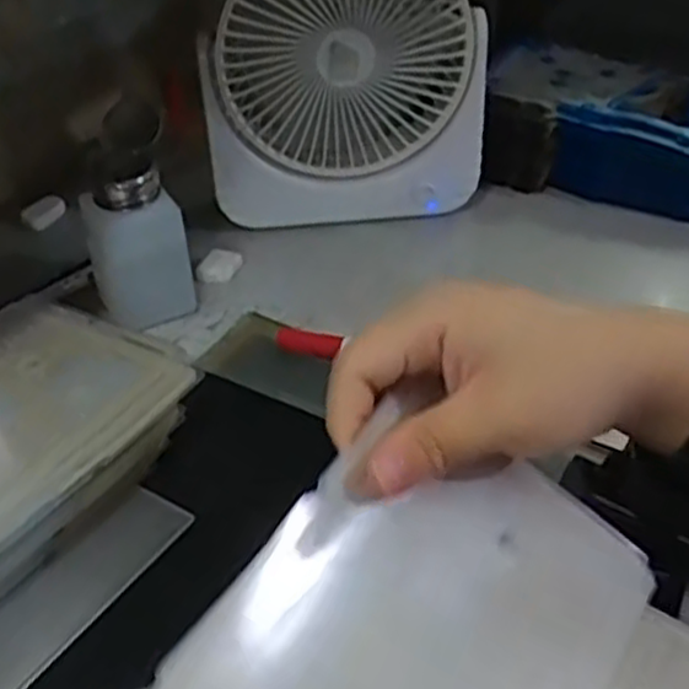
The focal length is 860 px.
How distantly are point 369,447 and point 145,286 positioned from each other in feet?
0.850

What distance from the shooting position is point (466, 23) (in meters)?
0.559

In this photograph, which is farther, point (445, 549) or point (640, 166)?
point (640, 166)

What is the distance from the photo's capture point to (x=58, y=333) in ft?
1.509

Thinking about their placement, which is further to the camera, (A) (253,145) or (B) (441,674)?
(A) (253,145)

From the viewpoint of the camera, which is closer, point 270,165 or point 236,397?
point 236,397

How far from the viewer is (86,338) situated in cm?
45.4

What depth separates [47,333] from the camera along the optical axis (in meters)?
0.461

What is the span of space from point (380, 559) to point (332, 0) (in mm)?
374

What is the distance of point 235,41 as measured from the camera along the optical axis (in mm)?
555

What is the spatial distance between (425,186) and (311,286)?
0.125m

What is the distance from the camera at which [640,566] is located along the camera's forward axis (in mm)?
343

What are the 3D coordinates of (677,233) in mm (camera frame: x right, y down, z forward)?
(240, -80, 632)

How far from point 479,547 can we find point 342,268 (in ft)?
0.945

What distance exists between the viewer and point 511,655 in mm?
305

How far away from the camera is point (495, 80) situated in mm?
721

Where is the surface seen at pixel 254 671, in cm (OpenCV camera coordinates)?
(-2.8, 10.2, 26.6)

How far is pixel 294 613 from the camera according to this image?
0.922 feet

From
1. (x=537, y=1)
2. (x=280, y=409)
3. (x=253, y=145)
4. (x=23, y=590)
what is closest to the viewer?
(x=23, y=590)

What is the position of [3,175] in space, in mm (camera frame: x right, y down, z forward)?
(-281, -140, 696)

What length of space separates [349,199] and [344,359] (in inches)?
12.47

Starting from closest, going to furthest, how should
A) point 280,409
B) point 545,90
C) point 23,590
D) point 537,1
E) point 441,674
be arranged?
point 441,674
point 23,590
point 280,409
point 545,90
point 537,1

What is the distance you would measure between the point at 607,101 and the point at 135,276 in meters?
0.383
